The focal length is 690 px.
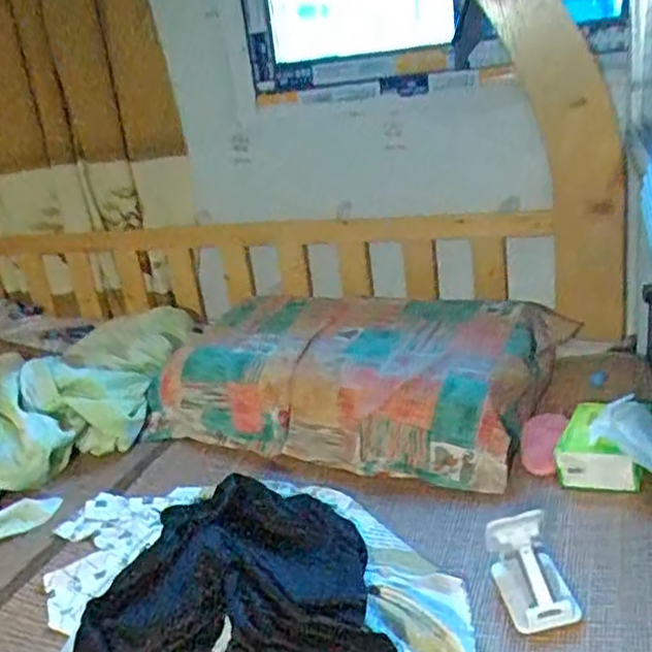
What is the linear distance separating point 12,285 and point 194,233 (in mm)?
496

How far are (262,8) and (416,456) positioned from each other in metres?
0.769

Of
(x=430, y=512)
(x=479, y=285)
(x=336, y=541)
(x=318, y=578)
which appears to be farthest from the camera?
(x=479, y=285)

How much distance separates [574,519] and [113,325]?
3.032 feet

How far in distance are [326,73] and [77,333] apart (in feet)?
2.430

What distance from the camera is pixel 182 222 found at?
1486 millimetres

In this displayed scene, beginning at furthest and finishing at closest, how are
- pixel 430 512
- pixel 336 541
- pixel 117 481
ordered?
pixel 117 481 > pixel 430 512 > pixel 336 541

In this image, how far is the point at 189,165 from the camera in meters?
1.429

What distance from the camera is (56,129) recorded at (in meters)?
1.411

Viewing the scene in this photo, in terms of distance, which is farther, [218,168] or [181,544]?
[218,168]

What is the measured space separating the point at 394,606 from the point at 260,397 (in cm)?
41.9

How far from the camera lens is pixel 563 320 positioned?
45.75 inches

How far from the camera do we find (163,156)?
142.1cm

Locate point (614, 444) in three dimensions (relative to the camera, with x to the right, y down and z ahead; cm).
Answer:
(34.6, 14.2, 83.1)

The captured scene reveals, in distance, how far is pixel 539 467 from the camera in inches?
35.56

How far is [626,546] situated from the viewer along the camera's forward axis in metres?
0.752

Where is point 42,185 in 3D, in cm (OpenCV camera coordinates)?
(-60.0, -29.8, 146.9)

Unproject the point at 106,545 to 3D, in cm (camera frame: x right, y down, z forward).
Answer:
(-28.2, 28.2, 89.3)

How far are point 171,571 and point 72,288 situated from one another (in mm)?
955

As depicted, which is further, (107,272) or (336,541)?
(107,272)

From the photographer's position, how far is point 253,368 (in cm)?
110.6

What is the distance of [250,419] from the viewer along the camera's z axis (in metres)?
1.067

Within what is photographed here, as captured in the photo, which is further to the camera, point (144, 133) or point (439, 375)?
point (144, 133)
